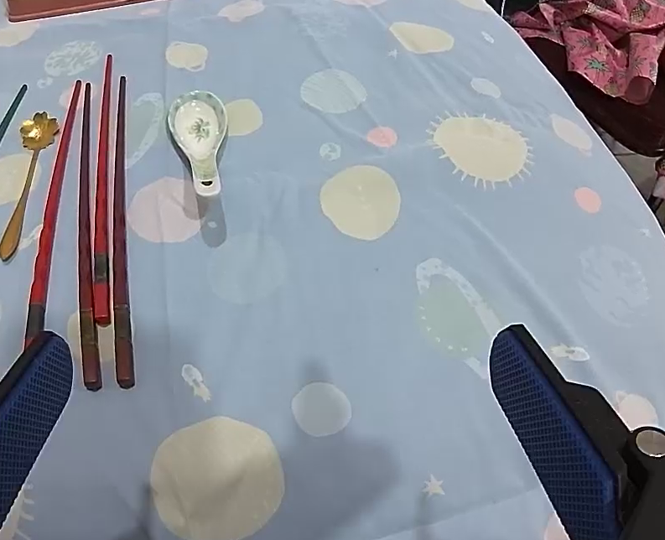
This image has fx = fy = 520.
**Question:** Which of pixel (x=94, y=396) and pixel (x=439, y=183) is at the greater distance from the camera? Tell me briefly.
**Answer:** For pixel (x=94, y=396) versus pixel (x=439, y=183), the deeper object is pixel (x=439, y=183).

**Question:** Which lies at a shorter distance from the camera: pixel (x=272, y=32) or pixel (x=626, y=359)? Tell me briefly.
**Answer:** Looking at pixel (x=272, y=32) and pixel (x=626, y=359), the camera sits closer to pixel (x=626, y=359).

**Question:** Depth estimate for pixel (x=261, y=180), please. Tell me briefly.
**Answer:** Looking through the camera, pixel (x=261, y=180) is about 11.4 in away.

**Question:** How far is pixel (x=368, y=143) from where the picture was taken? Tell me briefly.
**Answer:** The z-distance from the camera to pixel (x=368, y=143) is 12.3 in.

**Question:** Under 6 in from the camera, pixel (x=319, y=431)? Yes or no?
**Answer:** No.

